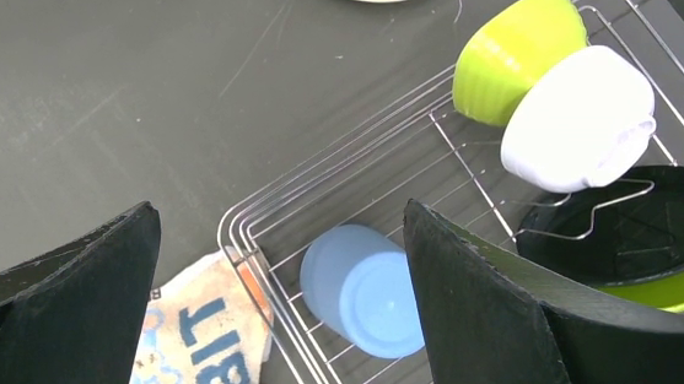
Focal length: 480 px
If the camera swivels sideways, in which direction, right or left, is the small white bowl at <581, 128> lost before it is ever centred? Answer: left
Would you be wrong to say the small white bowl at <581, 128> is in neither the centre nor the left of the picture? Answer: no
